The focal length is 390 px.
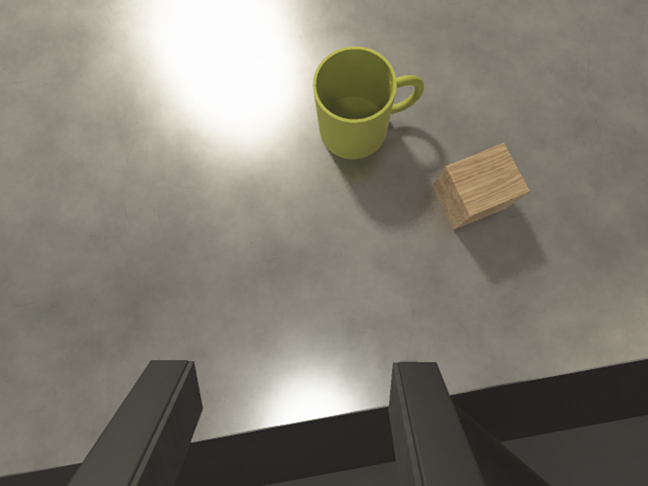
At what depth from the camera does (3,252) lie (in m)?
0.470

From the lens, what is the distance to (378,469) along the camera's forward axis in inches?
39.63

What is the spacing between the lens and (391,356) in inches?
16.68

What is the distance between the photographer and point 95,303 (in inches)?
17.84

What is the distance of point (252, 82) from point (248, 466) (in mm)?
987

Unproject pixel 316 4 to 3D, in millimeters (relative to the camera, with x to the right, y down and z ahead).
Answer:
(-10, -312, 505)

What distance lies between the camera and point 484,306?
0.427 metres

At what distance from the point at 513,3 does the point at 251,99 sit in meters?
0.358

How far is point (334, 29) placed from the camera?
1.632 ft

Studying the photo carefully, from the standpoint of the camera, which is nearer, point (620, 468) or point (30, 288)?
point (30, 288)

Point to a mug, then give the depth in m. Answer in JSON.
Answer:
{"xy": [357, 96], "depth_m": 0.474}

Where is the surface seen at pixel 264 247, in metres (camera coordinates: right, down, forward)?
(-0.068, 0.005, 0.453)

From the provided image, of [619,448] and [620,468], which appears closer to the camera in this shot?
[620,468]

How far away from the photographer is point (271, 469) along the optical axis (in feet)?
3.454

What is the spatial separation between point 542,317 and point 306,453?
84.6cm

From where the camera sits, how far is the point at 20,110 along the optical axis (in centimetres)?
50.2

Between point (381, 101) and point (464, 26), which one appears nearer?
point (381, 101)

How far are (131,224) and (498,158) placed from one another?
41.7cm

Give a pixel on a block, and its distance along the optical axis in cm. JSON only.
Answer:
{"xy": [479, 185], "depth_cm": 38.4}
